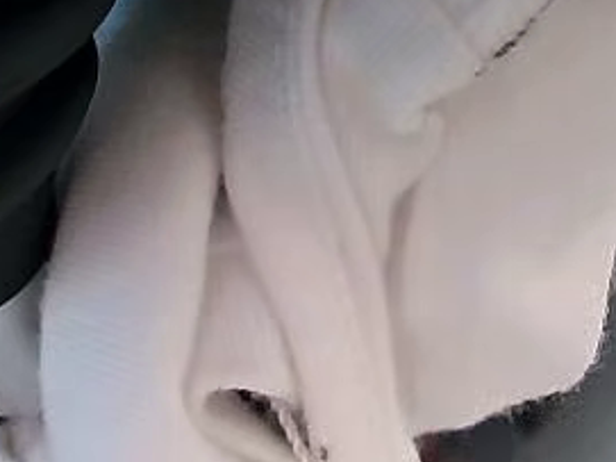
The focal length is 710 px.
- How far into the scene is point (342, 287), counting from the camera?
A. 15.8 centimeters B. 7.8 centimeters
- B
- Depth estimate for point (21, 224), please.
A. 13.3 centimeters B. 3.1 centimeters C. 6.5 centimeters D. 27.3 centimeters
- C
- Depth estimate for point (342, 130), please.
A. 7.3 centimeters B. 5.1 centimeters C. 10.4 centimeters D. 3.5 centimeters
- A
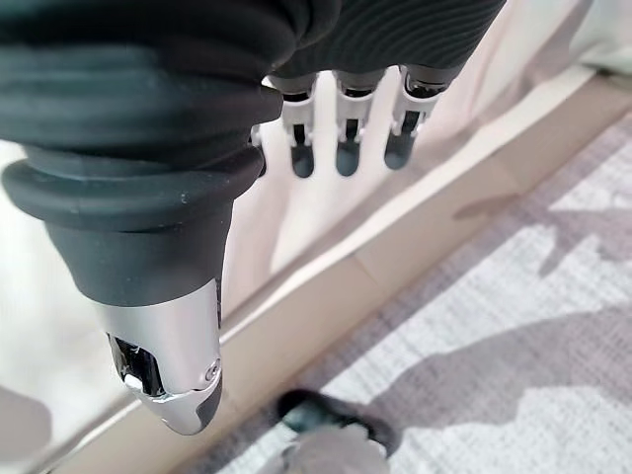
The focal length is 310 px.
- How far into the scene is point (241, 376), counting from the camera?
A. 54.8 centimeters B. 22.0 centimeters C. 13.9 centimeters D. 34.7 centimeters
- D
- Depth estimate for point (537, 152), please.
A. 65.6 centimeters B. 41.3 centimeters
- B
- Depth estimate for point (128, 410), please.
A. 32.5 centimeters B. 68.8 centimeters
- A
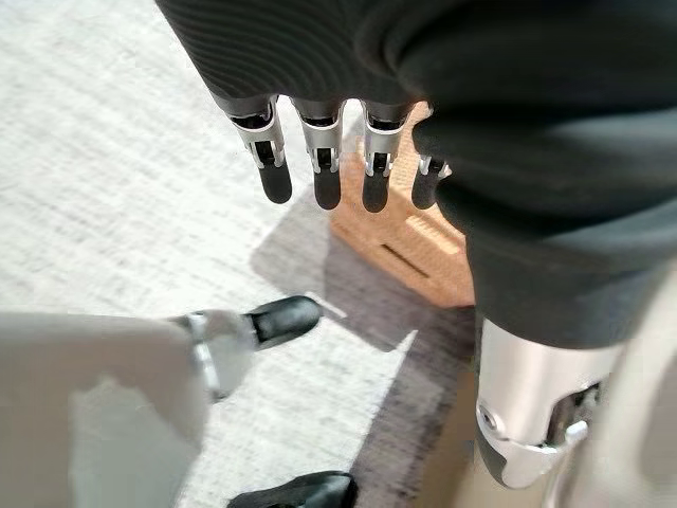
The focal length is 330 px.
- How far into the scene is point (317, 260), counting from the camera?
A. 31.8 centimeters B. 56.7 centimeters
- B
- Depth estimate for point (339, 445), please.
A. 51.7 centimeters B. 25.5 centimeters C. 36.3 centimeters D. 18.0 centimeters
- A
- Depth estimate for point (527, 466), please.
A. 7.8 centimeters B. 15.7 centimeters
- A
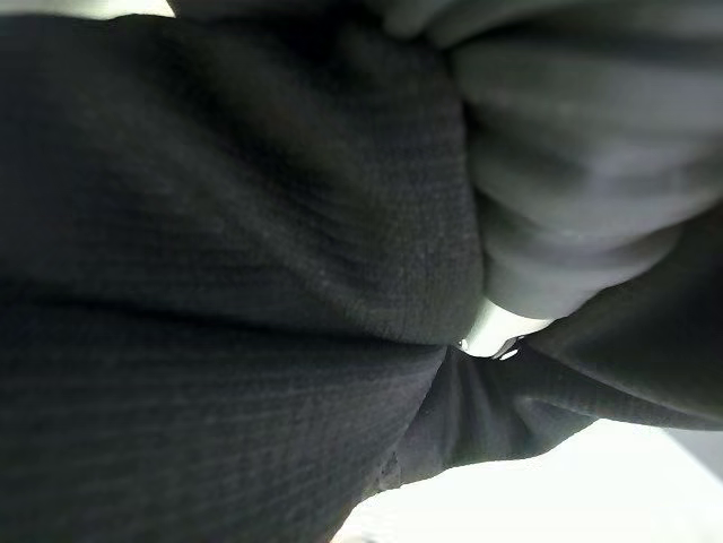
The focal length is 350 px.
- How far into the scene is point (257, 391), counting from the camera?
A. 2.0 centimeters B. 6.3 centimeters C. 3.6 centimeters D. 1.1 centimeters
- B
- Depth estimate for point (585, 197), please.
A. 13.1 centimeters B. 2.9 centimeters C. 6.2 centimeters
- C
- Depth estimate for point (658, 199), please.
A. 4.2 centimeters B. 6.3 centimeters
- B
